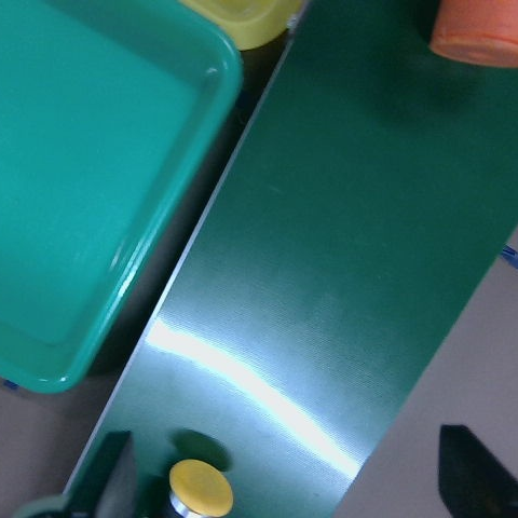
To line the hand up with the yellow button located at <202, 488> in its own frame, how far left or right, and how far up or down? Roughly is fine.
left 0.04 m and down 0.08 m
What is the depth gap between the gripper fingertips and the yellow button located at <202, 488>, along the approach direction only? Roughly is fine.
0.10 m
